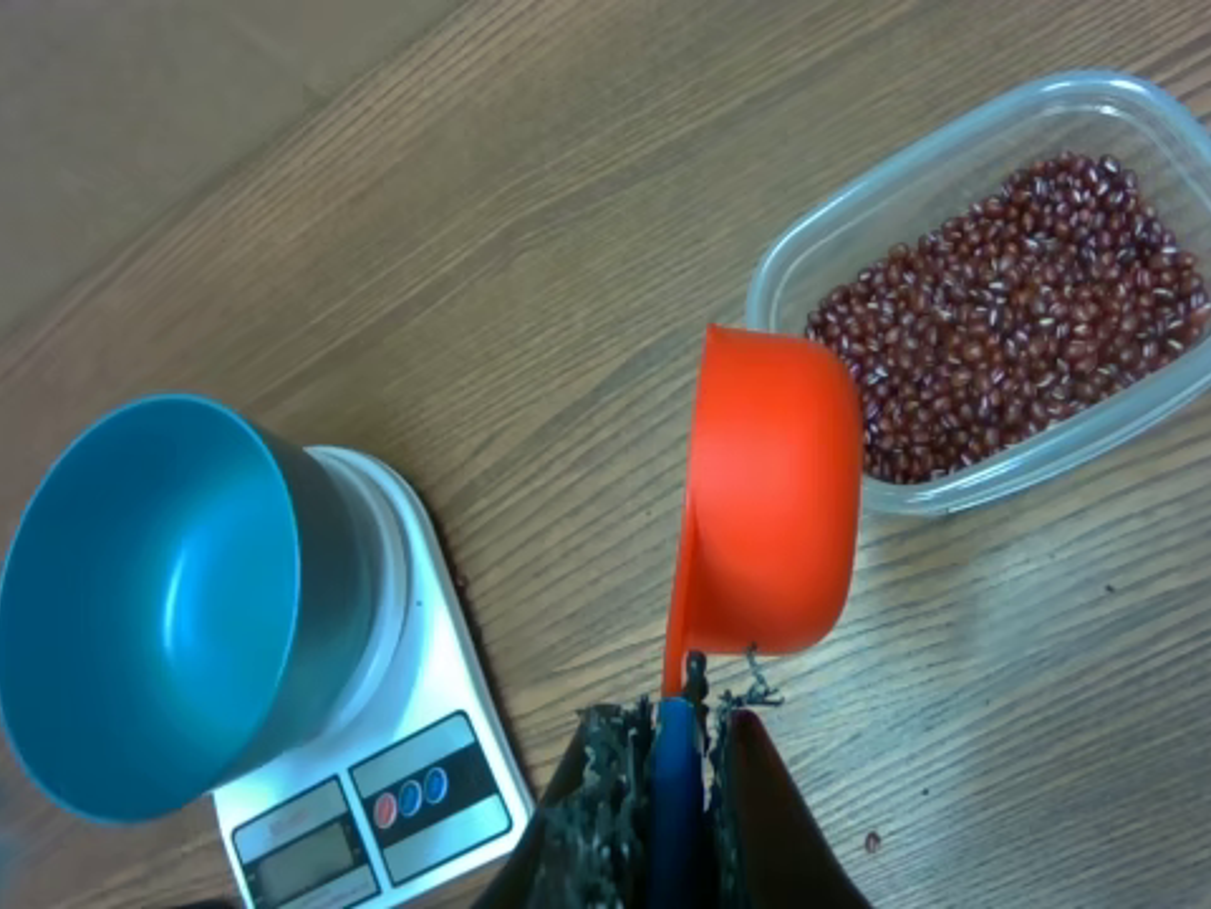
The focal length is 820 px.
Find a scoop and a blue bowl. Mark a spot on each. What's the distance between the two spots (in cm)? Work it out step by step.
Scoop: pixel (775, 430), depth ≈ 13.0 cm
Blue bowl: pixel (182, 609), depth ≈ 39.4 cm
Gap across the image ≈ 27.5 cm
Depth gap = 39.4 - 13.0 = 26.4 cm
Straight-line distance = √(gap across the image² + depth gap²) = √(27.5² + 26.4²) = 38.1 cm
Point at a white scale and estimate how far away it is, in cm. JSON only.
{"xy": [389, 806], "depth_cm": 36.2}
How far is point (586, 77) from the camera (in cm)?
43.2
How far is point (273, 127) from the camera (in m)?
0.500
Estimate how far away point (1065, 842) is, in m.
0.291
